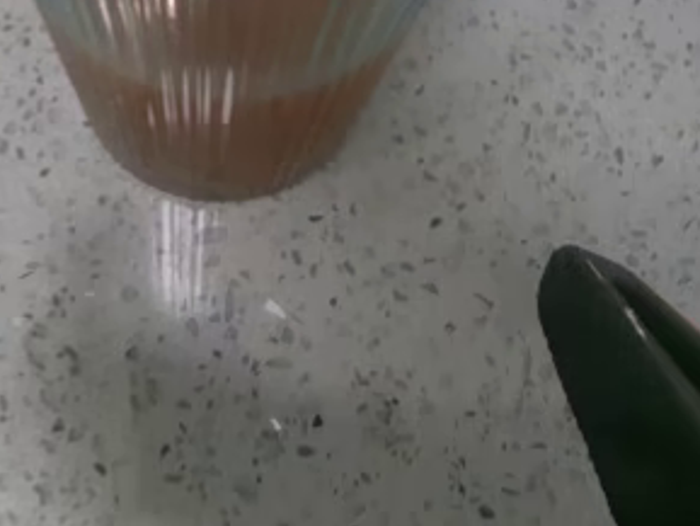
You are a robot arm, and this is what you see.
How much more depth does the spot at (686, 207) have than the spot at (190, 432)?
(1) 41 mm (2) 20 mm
(1) 41 mm
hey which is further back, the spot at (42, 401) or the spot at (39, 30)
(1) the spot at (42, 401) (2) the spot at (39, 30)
(2) the spot at (39, 30)
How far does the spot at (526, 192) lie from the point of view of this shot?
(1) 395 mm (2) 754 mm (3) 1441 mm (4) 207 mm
(4) 207 mm
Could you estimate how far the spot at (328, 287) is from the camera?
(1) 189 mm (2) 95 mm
(1) 189 mm
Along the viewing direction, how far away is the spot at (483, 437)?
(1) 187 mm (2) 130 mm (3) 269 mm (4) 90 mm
(1) 187 mm
